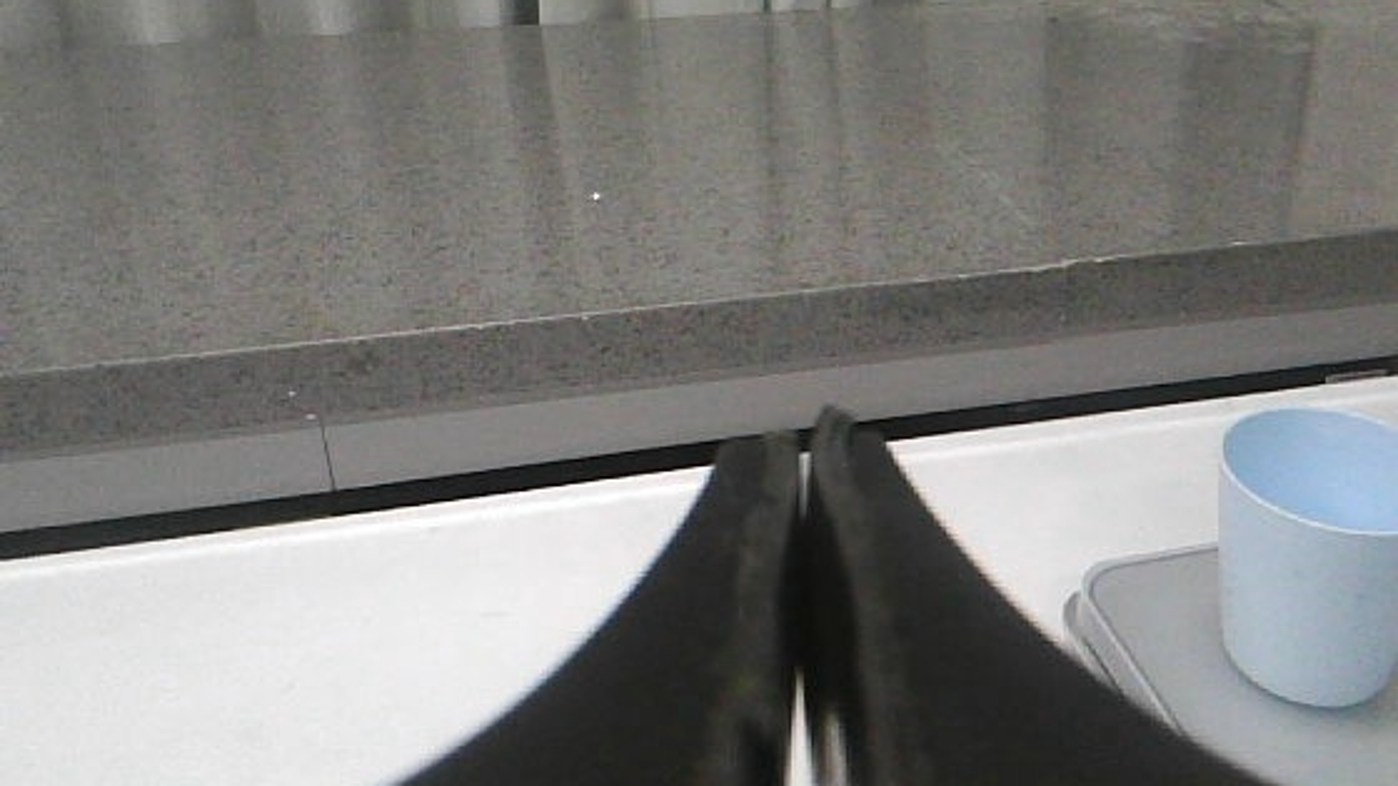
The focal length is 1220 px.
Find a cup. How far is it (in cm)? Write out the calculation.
Location: (1339, 505)
Edges: (1338, 412), (1338, 704)
Span in pixels = 704 - 412 = 292 px
Actual span ≈ 10.0 cm
Distance from the camera = focal length · actual span / span in pixels = 1220 · 10.0 / 292 = 41.8 cm
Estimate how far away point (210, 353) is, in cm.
56.1
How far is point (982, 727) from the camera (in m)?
0.070
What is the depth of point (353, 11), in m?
1.119
